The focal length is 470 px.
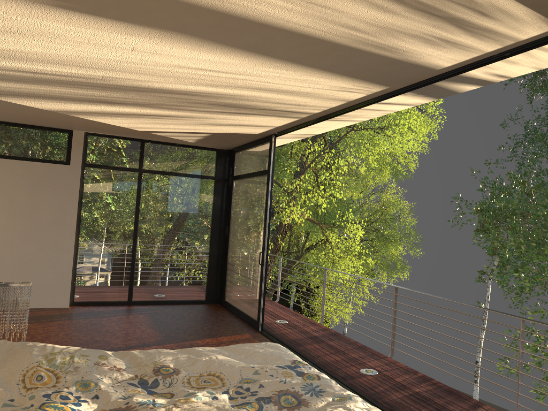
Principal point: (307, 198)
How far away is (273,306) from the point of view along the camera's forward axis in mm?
7600

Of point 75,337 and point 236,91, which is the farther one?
point 75,337

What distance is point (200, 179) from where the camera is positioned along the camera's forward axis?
7.51 m

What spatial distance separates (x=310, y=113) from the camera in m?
4.56

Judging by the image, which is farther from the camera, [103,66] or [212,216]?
[212,216]

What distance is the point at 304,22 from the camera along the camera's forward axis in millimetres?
2021

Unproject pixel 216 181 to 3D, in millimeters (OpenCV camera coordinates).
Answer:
(-1460, -278, 7618)

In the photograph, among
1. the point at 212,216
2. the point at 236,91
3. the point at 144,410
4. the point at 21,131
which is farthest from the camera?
the point at 212,216

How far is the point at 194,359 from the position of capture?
2.64 m

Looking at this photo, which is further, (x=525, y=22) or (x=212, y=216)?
(x=212, y=216)

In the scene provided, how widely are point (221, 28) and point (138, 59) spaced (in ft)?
1.97

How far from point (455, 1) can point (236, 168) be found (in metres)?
5.70

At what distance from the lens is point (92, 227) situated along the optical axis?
682 cm

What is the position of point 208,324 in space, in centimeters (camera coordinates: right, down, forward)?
(-129, 163, 615)

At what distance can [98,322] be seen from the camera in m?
5.85

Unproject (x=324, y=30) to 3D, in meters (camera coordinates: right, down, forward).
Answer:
(0.08, -0.76, 2.14)

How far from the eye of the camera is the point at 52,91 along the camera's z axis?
2908mm

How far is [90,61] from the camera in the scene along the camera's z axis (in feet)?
7.74

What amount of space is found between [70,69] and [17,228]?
480 centimetres

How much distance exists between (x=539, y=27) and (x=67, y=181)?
6.22 metres

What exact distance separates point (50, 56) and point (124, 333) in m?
3.99

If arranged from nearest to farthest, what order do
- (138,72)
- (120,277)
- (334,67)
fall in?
(138,72) → (334,67) → (120,277)

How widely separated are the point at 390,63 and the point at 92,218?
5.48 meters
